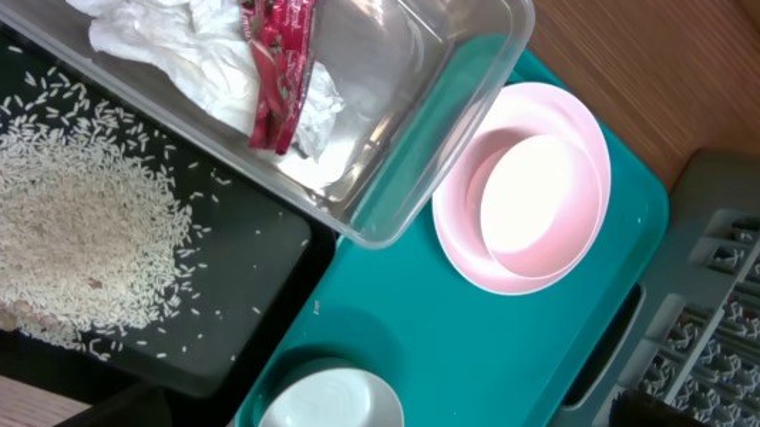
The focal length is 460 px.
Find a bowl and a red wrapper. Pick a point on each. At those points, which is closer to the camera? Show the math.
Bowl: at (542, 214), depth ≈ 43.7 cm
Red wrapper: at (278, 6), depth ≈ 28.3 cm
Depths: 28.3 < 43.7
Closer: red wrapper
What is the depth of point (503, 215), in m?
0.423
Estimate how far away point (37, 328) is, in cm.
31.7
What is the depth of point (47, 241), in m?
0.307
